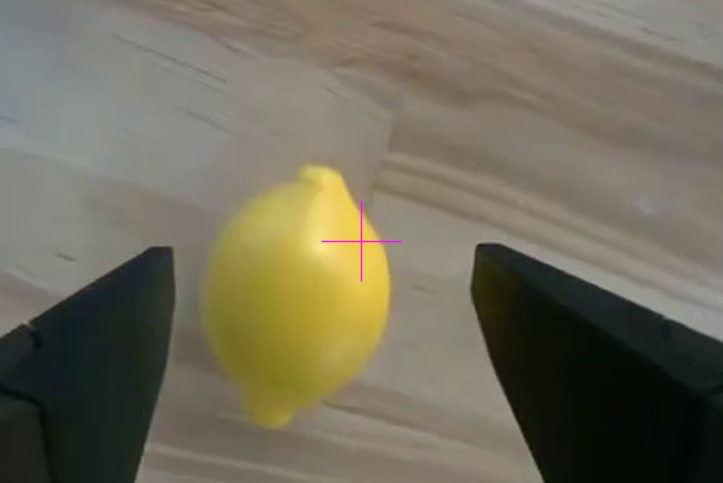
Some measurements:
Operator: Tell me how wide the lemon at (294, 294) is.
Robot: 4.6 cm.
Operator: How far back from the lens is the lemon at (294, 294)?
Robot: 13.0 cm.
